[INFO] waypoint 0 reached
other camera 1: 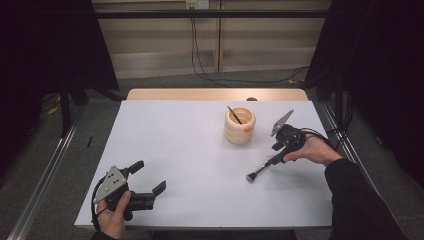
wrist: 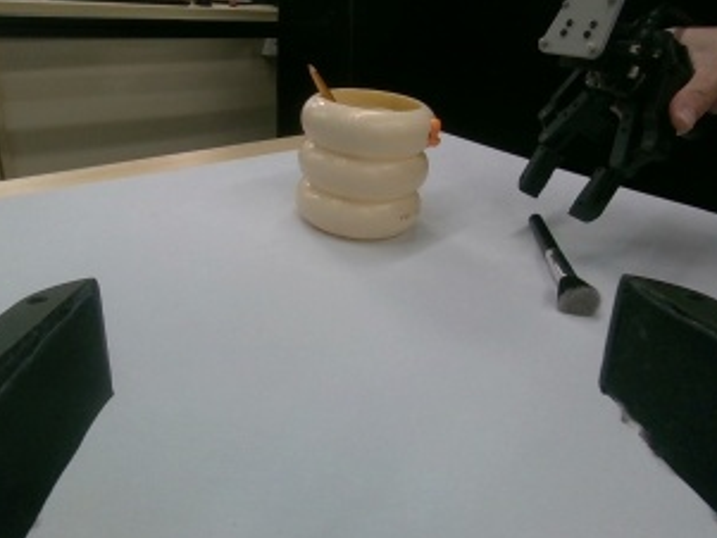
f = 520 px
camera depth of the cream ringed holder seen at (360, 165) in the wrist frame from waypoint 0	372 mm
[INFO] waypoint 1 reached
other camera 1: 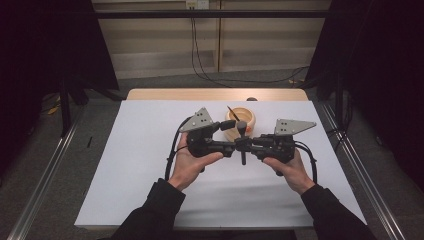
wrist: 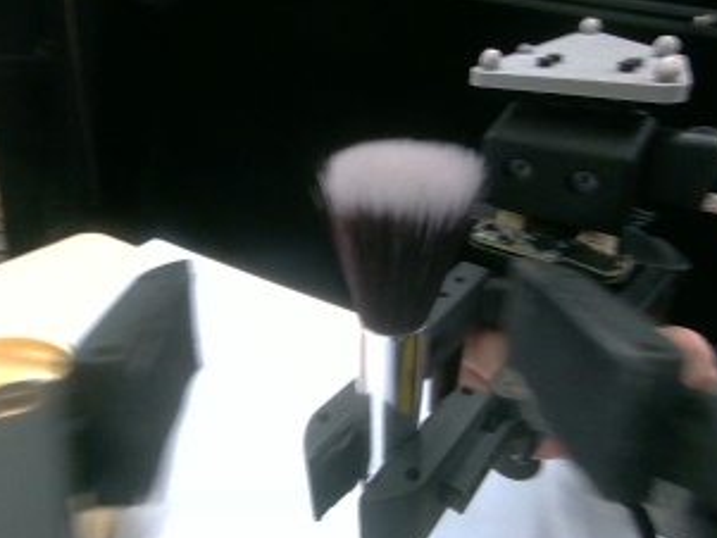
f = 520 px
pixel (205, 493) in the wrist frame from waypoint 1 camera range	304 mm
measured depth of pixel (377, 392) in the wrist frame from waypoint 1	112 mm
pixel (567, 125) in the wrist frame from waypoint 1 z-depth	161 mm
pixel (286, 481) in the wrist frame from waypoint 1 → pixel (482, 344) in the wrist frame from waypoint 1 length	192 mm
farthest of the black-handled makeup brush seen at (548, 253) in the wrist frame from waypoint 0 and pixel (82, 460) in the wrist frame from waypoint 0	the black-handled makeup brush seen at (548, 253) in the wrist frame from waypoint 0
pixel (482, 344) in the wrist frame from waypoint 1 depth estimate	196 mm
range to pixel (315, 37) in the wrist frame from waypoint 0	1509 mm
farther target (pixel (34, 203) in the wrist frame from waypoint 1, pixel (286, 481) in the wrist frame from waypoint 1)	pixel (34, 203) in the wrist frame from waypoint 1
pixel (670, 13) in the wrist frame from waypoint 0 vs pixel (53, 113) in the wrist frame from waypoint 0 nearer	pixel (670, 13) in the wrist frame from waypoint 0
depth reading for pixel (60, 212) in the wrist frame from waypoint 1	1415 mm
